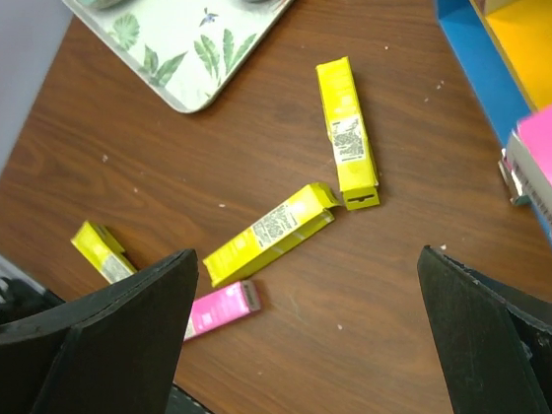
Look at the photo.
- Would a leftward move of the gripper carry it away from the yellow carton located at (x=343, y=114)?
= yes
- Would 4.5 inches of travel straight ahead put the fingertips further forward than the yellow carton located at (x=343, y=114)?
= no
